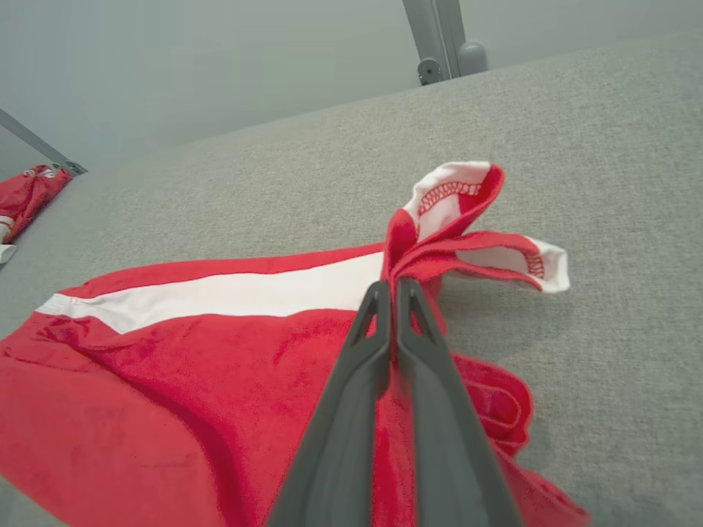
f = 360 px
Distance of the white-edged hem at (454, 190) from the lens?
4.9 in
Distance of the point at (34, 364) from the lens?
8.1 in
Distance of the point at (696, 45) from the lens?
8.4 in
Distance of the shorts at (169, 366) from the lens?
7.7 in
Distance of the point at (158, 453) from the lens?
6.4 in
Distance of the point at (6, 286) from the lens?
16.5 in
